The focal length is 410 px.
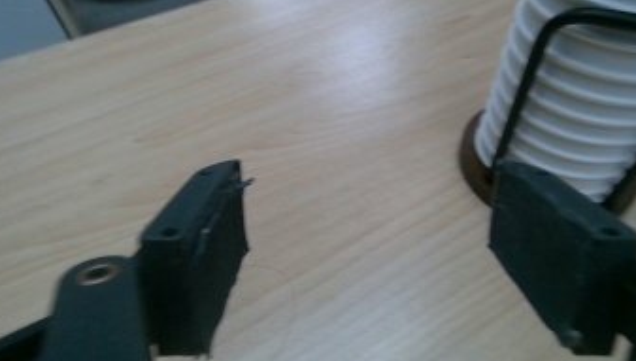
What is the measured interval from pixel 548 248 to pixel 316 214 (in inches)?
6.82

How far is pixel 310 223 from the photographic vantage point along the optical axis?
0.24m

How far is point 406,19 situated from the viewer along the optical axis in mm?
384

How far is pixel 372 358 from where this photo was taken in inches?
7.62

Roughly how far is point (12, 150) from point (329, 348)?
0.875 feet

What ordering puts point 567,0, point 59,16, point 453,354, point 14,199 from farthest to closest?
point 59,16 → point 14,199 → point 453,354 → point 567,0

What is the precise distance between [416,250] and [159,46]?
0.980ft

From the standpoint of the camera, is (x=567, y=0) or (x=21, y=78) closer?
(x=567, y=0)

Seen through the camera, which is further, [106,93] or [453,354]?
[106,93]

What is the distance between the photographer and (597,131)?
186 millimetres

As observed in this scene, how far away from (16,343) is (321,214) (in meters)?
0.19

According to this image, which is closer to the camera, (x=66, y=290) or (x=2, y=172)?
(x=66, y=290)

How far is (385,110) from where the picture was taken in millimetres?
303

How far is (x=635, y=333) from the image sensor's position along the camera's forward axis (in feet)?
0.22

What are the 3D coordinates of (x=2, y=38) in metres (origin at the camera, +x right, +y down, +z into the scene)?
(-0.866, -0.390, 1.114)

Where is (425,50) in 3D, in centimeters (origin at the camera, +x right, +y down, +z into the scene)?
(9.4, -11.4, 35.0)

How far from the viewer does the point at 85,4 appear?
1.54 m

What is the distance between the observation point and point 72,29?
1199 mm

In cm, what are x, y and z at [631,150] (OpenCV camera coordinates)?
(15.1, -1.5, 19.2)

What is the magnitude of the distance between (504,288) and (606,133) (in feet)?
0.29

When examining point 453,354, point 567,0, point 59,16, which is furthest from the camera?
point 59,16

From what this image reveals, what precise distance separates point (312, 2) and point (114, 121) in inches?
9.03

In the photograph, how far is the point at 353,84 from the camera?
326mm
